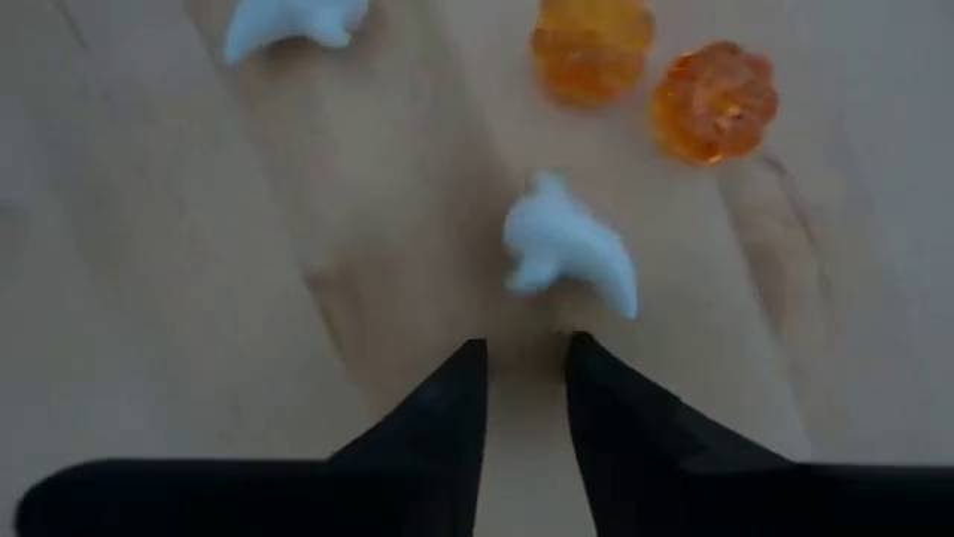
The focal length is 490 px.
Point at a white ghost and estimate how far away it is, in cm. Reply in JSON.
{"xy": [561, 245], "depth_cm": 9.1}
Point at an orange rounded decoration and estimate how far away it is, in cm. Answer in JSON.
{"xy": [713, 97], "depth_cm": 9.0}
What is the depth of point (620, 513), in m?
0.076
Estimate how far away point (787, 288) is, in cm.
9.9
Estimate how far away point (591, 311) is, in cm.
10.2
